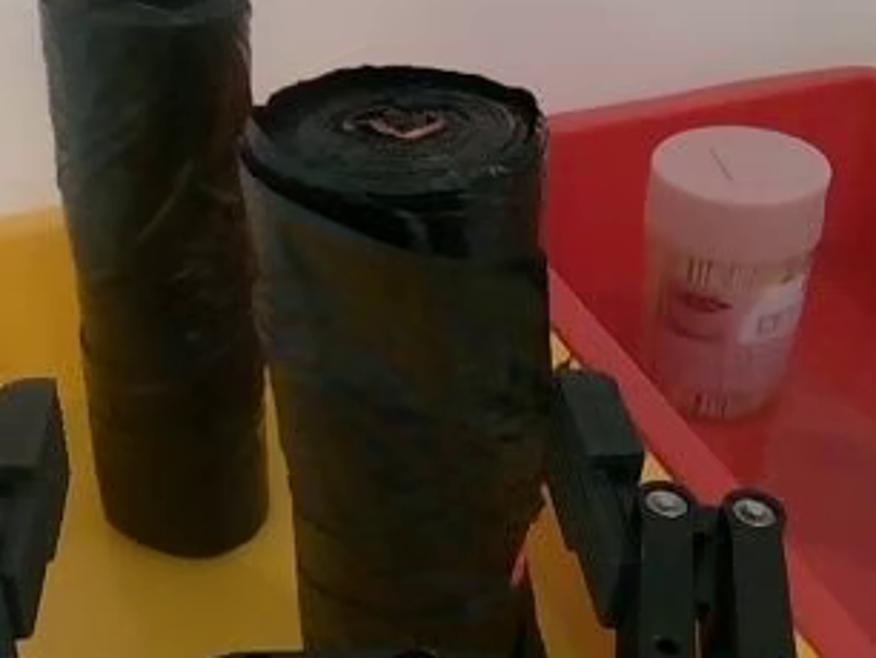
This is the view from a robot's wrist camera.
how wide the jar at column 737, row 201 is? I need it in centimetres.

I'd put it at 5.0 centimetres.

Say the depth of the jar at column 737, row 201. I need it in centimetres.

Close to 34.1 centimetres.

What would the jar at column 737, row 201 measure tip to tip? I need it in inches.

close to 3.8 inches

